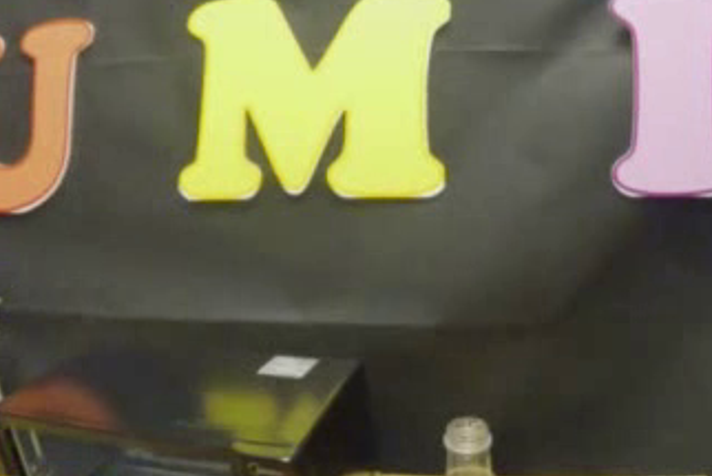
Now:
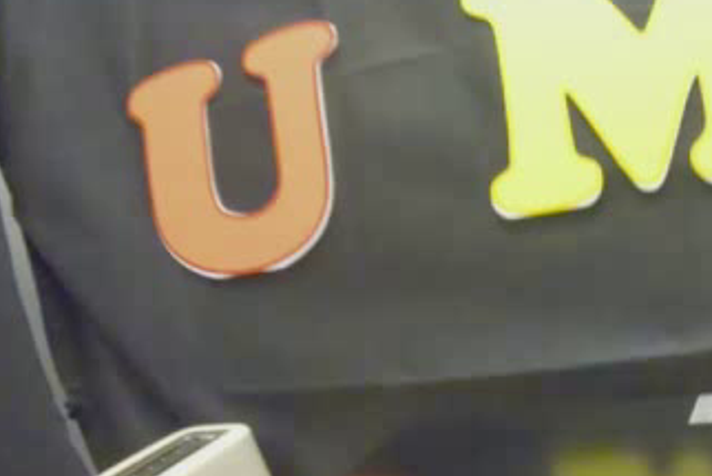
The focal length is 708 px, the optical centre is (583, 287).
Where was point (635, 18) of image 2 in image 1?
[311, 58]
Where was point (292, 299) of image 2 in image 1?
[27, 238]
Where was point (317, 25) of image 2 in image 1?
[80, 22]
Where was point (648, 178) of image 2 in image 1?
[294, 185]
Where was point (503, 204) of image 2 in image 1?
[186, 188]
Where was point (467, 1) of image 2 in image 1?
[192, 22]
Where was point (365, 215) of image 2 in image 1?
[90, 180]
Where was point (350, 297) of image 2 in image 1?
[70, 243]
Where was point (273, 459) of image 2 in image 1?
out of view
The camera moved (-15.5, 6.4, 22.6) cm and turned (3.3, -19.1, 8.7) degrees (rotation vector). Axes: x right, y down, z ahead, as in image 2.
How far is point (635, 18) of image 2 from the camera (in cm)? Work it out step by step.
Match in image 1: (311, 58)
Lens distortion: too large to triangulate
Estimated depth ~ 67.3 cm
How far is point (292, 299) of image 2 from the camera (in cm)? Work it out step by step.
Match in image 1: (27, 238)
Lens distortion: too large to triangulate
Estimated depth ~ 79.0 cm
